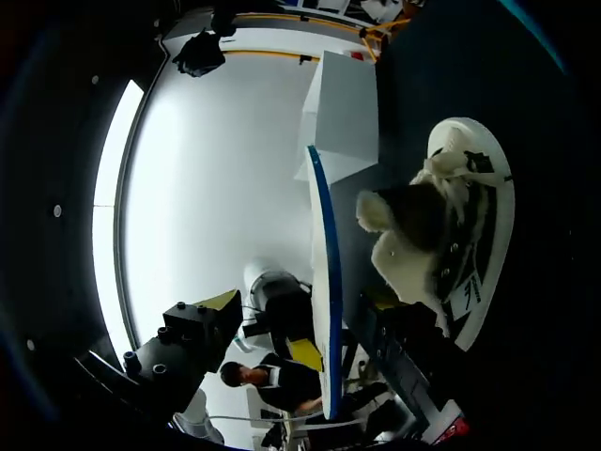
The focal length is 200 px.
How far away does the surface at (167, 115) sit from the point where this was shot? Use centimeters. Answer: 136.4 cm.
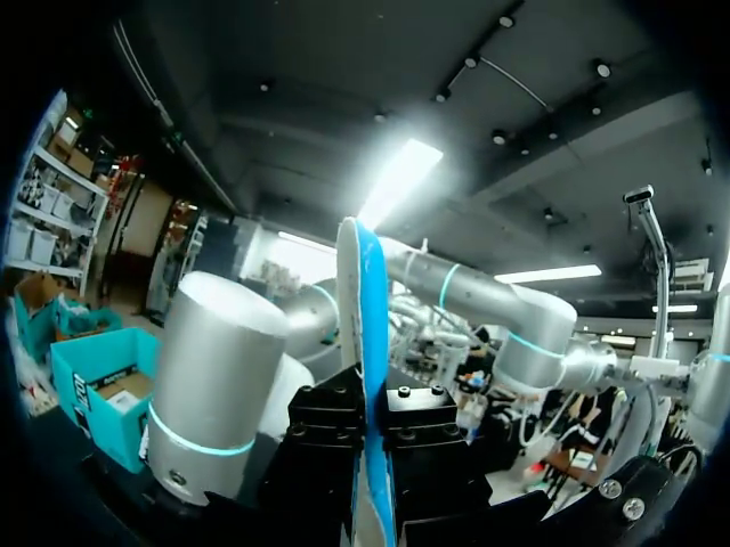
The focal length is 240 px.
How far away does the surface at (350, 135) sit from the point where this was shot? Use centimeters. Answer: 224.7 cm.
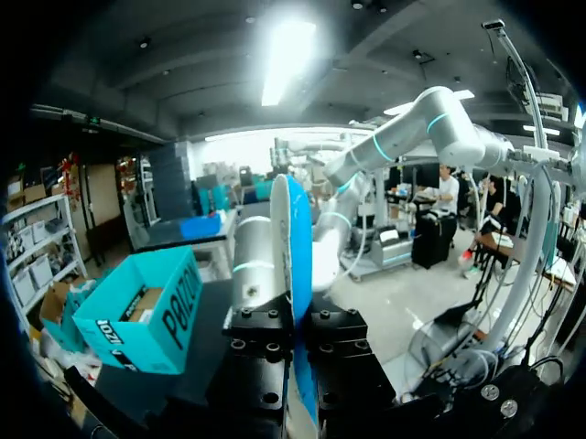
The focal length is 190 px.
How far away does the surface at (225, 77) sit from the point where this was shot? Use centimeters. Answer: 248.3 cm.
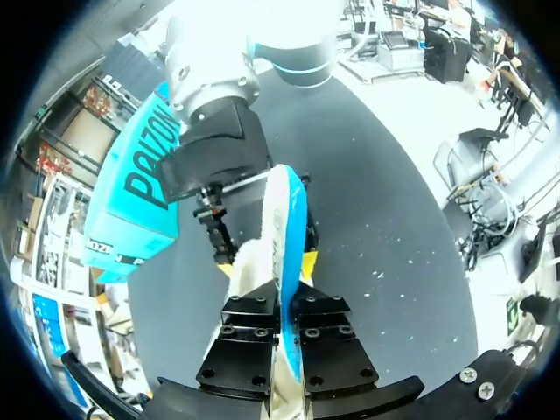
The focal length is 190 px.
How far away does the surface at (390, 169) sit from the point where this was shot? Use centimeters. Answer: 20.3 cm.
